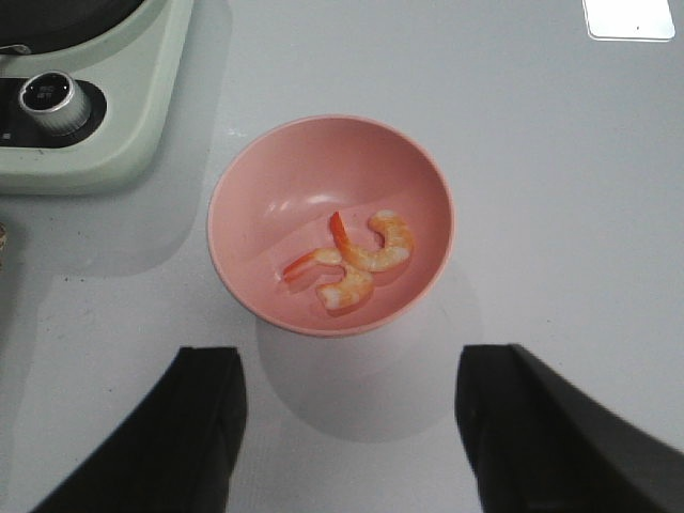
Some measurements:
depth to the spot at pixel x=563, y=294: 12.8 inches
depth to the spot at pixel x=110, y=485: 3.3 inches
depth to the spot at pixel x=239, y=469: 11.3 inches
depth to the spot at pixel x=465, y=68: 15.9 inches
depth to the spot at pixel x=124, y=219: 14.0 inches
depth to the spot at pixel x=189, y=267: 13.4 inches
